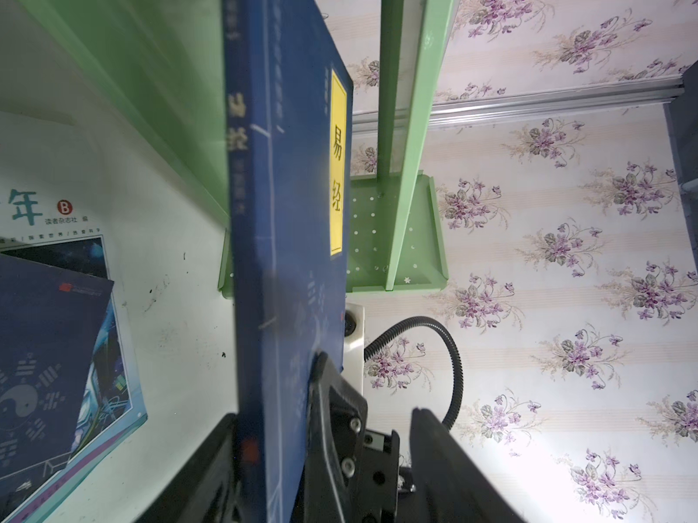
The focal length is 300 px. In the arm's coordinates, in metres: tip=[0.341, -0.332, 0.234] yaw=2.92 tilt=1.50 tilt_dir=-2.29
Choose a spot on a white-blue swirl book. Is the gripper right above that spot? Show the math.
White-blue swirl book: pixel (29, 180)
Where the gripper would land: left of the picture
Error right in the picture ≈ 0.006 m
Error up in the picture ≈ 0.149 m
Picture right, in the arm's axes = (cos(yaw), sin(yaw)) = (cos(2.92), sin(2.92)) = (-0.976, 0.220)
Picture up, in the arm's axes = (-sin(yaw), cos(yaw)) = (-0.220, -0.976)
Move = error right * picture right + error up * picture up = 0.006 * (-0.976, 0.220) + 0.149 * (-0.220, -0.976) = (-0.039, -0.144) m
Target = tip + move = (0.341, -0.332) + (-0.039, -0.144) = (0.302, -0.476) m
Length of the move = sqrt((-0.039)^2 + (-0.144)^2) = 0.149 m
Lined up (within 0.02 m)? 0.149 >= 0.02, so no
